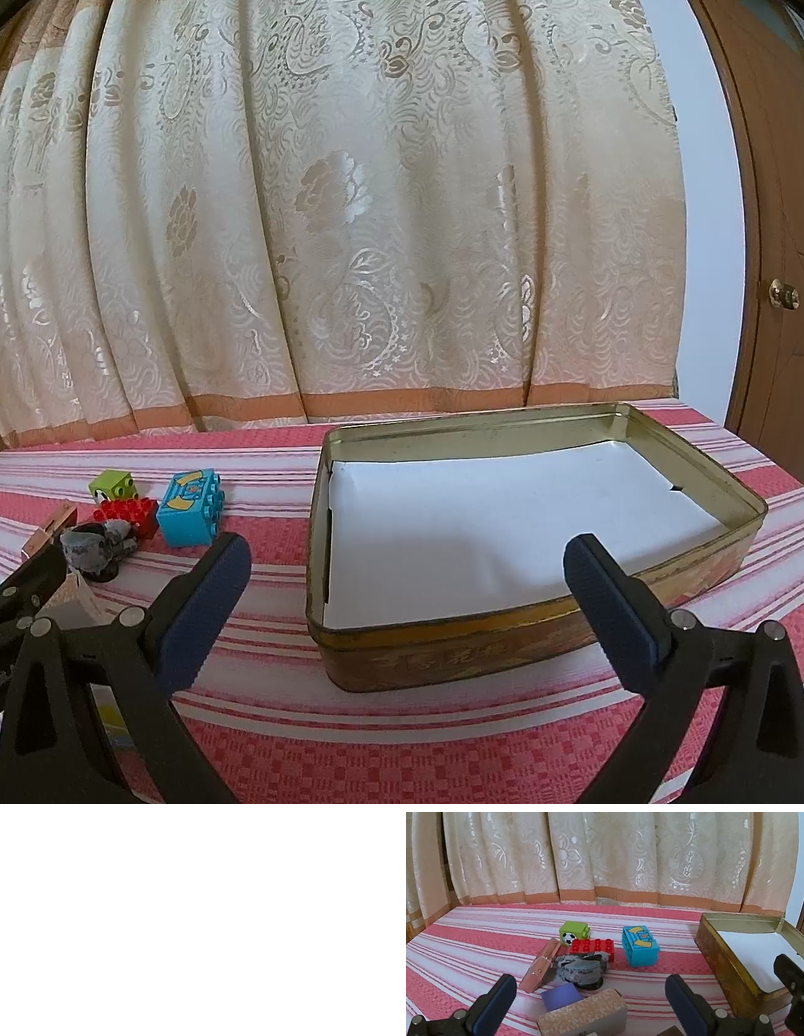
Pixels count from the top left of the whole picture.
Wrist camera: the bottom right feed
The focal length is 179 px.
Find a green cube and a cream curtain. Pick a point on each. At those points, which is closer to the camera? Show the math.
Green cube: pixel (574, 930), depth ~ 27.8 cm
Cream curtain: pixel (595, 826), depth ~ 37.7 cm
Depths: 27.8 < 37.7
Answer: green cube
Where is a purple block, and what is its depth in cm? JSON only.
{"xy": [562, 997], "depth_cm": 17.6}
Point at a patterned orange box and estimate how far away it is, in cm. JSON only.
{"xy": [582, 1015], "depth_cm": 13.4}
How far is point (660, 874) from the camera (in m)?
0.394
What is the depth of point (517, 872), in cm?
43.4
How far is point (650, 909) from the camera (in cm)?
41.2
